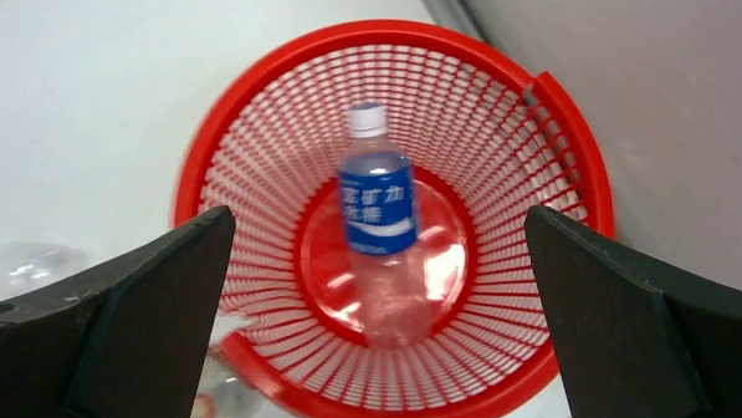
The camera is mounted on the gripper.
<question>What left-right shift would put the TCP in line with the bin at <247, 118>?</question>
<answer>left 3.4 inches</answer>
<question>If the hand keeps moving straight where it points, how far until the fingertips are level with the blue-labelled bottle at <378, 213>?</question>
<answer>4.7 inches</answer>
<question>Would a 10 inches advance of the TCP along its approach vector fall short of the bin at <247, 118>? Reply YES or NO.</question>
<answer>NO</answer>
